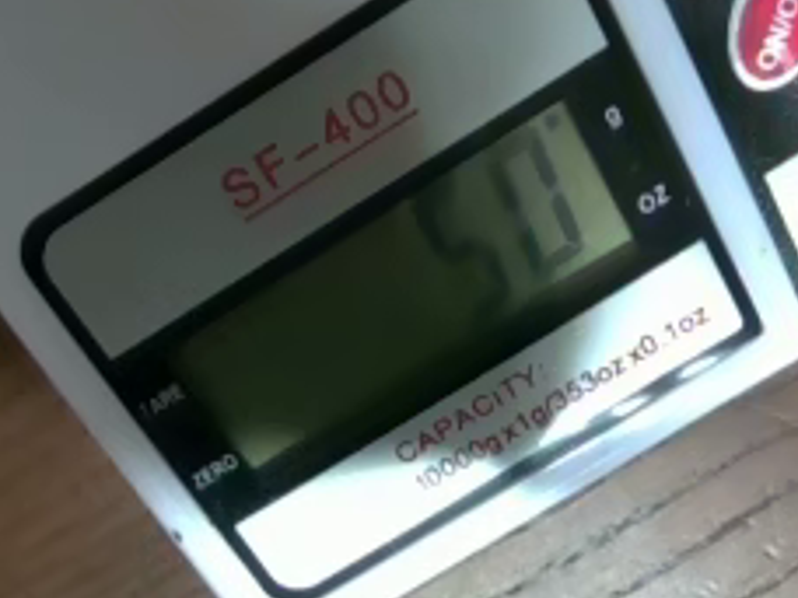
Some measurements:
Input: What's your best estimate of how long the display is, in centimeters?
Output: 5.2 centimeters
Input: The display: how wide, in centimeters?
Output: 2.0 centimeters
